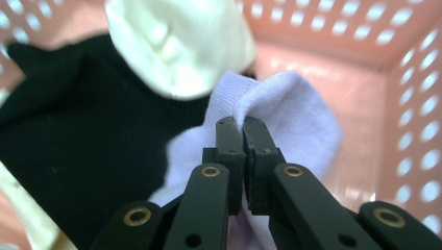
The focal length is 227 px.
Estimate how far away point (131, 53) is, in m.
0.134
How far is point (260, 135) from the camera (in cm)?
8.9
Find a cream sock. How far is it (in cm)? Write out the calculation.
Position in the image: (178, 47)
Endpoints: (118, 50), (255, 50)
Size in the image = 255 − 118 = 137 px
Actual size ≈ 8.8 cm
Depth = focal length × actual size / size in the image = 227 × 8.8 / 137 = 14.6 cm
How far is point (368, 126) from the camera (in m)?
0.148
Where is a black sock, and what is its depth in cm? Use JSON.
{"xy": [78, 136], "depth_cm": 13.9}
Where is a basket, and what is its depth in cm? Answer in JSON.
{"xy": [366, 68], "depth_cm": 16.5}
